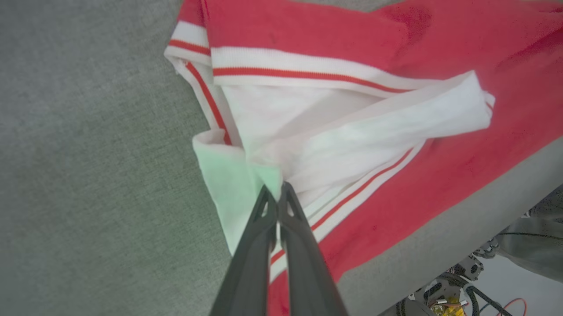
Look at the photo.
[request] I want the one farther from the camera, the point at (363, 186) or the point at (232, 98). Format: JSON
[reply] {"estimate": "point at (363, 186)"}
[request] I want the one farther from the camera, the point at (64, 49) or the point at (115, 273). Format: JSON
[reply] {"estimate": "point at (115, 273)"}
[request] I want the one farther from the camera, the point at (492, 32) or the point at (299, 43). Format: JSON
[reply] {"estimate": "point at (492, 32)"}
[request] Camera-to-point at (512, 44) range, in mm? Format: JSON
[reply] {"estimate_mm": 185}
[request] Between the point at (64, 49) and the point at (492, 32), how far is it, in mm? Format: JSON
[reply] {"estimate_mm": 312}
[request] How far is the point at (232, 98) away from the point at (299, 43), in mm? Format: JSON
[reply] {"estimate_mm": 54}
